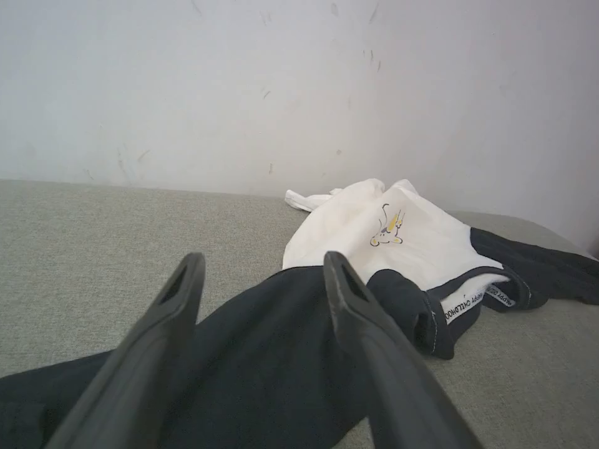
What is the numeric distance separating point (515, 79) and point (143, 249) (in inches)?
27.37

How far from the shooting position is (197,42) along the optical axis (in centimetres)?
43.6

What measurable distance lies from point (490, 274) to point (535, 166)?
551 mm

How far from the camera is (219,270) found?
0.903 ft

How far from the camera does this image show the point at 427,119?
597 millimetres

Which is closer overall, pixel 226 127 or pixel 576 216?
pixel 226 127

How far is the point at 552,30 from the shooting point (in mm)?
550

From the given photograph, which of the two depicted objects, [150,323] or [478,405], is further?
[478,405]

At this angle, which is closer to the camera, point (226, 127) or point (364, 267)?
point (364, 267)

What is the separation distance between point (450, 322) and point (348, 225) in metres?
0.131

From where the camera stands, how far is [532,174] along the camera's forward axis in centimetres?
74.0

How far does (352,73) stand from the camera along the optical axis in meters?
0.515

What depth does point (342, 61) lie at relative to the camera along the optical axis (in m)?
0.501

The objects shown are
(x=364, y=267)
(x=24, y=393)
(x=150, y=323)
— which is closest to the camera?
(x=150, y=323)

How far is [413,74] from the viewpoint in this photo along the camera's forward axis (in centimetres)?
54.2

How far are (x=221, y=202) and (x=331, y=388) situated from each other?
267mm

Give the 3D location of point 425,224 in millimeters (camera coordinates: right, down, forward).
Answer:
(166, 0, 423)

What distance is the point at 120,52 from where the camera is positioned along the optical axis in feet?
1.375

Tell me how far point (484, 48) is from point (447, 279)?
0.452 metres

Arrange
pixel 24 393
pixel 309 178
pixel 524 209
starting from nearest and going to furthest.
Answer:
pixel 24 393
pixel 309 178
pixel 524 209

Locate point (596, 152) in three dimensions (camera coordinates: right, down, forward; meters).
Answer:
(0.693, -0.168, 0.744)

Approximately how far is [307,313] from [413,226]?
225mm

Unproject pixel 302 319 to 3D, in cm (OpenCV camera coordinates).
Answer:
(0.2, 7.6, 25.2)
